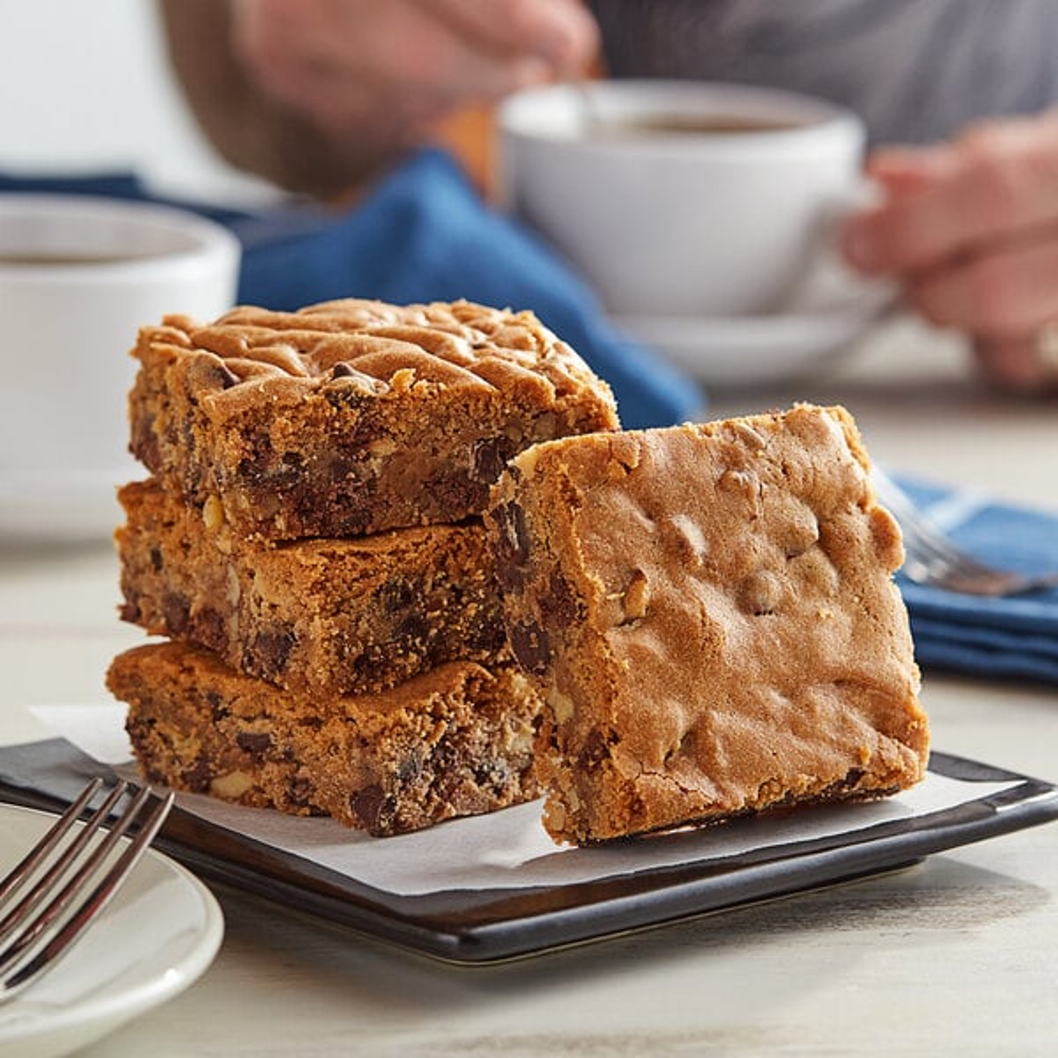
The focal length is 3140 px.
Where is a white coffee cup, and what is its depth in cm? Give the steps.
Location: (679, 187)
Opposite edges: (503, 170), (845, 201)
Size in the image = √((845 - 503)² + (201 - 170)²) = 343 px
Actual size ≈ 9.7 cm
Distance from the camera = focal length · actual size / size in the image = 3140 · 9.7 / 343 = 88.8 cm
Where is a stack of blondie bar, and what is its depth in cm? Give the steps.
Location: (335, 554)
Opposite edges: (298, 813), (367, 305)
Size in the image = √((367 - 298)² + (813 - 305)²) = 513 px
Actual size ≈ 8.7 cm
Distance from the camera = focal length · actual size / size in the image = 3140 · 8.7 / 513 = 53.3 cm
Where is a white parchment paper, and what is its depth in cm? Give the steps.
Location: (499, 831)
Opposite edges: (34, 711), (1014, 782)
Size in the image = √((1014 - 34)² + (782 - 711)²) = 983 px
Actual size ≈ 16.1 cm
Distance from the camera = focal length · actual size / size in the image = 3140 · 16.1 / 983 = 51.4 cm
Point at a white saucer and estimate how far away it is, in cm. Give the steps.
Location: (759, 339)
Opposite edges: (618, 325), (886, 311)
Size in the image = √((886 - 618)² + (325 - 311)²) = 268 px
Actual size ≈ 7.4 cm
Distance from the camera = focal length · actual size / size in the image = 3140 · 7.4 / 268 = 86.7 cm
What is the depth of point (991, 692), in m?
0.64
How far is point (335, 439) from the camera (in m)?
0.52
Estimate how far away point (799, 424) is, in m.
0.53
